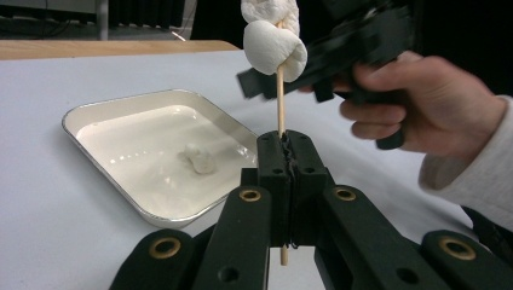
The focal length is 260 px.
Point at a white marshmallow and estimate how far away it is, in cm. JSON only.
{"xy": [199, 155], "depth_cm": 25.1}
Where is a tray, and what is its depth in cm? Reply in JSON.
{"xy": [132, 132], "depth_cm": 25.4}
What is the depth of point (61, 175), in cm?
19.3
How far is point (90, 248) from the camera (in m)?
0.16
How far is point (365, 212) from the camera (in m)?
0.07
